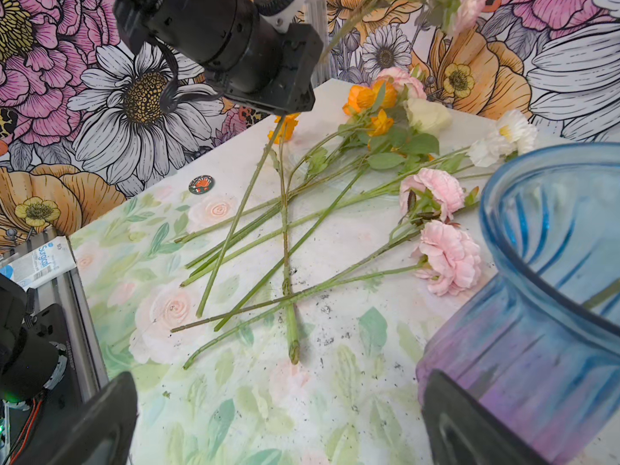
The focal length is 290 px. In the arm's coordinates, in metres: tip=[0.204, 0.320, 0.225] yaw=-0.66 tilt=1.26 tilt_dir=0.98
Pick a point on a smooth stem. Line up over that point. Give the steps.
Smooth stem: pixel (266, 278)
Where the gripper would land: below the picture
Error right in the picture ≈ -0.059 m
Error up in the picture ≈ 0.193 m
Picture right, in the arm's axes = (cos(yaw), sin(yaw)) = (cos(-0.66), sin(-0.66)) = (0.790, -0.613)
Picture up, in the arm's axes = (-sin(yaw), cos(yaw)) = (0.613, 0.790)
Move = error right × picture right + error up × picture up = -0.059 × (0.790, -0.613) + 0.193 × (0.613, 0.790) = (0.072, 0.189) m
Target = tip + move = (0.204, 0.320) + (0.072, 0.189) = (0.276, 0.509) m
Length of the move = √(0.072² + 0.189²) = 0.202 m
Lined up before moving (within 0.02 m)? 0.202 ≥ 0.02, so no
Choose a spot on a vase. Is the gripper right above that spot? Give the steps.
Vase: pixel (583, 208)
Where the gripper would land: below the picture
Error right in the picture ≈ 0.147 m
Error up in the picture ≈ 0.071 m
Picture right, in the arm's axes = (cos(yaw), sin(yaw)) = (cos(-0.66), sin(-0.66)) = (0.790, -0.613)
Picture up, in the arm's axes = (-sin(yaw), cos(yaw)) = (0.613, 0.790)
Move = error right × picture right + error up × picture up = 0.147 × (0.790, -0.613) + 0.071 × (0.613, 0.790) = (0.160, -0.034) m
Target = tip + move = (0.204, 0.320) + (0.160, -0.034) = (0.364, 0.286) m
Length of the move = √(0.160² + (-0.034)²) = 0.164 m
Lined up (within 0.02 m)? 0.164 ≥ 0.02, so no
